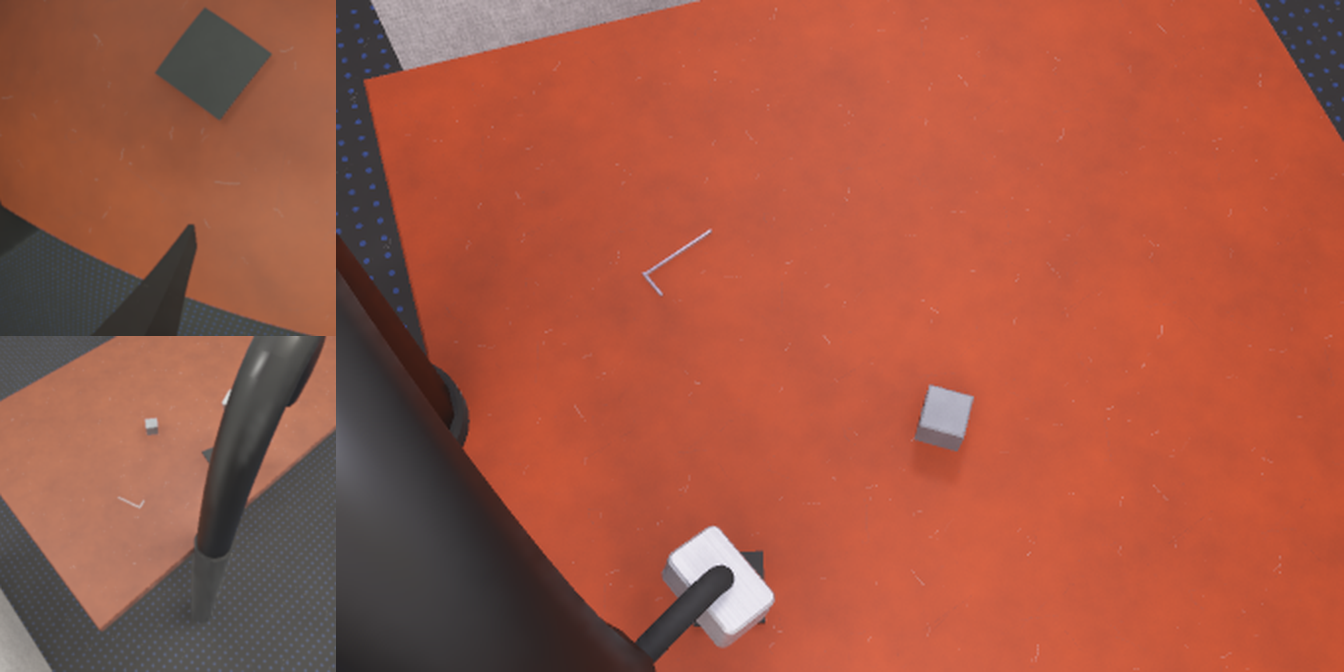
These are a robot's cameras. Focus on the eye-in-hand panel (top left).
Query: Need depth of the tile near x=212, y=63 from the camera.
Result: about 15.1 cm
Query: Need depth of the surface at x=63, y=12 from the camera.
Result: about 18.0 cm
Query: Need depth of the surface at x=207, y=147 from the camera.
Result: about 16.7 cm
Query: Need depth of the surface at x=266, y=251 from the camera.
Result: about 16.9 cm
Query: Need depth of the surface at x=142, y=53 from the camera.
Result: about 16.8 cm
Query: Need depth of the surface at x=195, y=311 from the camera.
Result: about 101.6 cm
